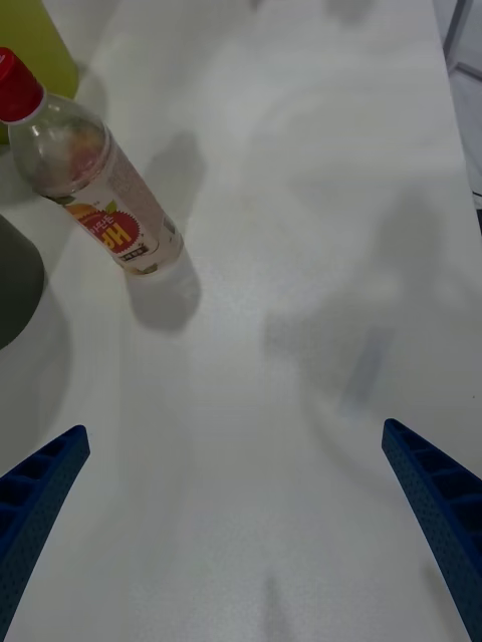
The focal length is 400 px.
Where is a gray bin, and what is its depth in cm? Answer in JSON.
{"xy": [15, 286], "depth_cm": 37.9}
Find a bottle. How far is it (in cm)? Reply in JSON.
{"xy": [92, 179], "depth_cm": 26.2}
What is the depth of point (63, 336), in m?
0.394
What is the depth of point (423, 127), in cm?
37.9
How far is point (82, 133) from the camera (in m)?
0.248
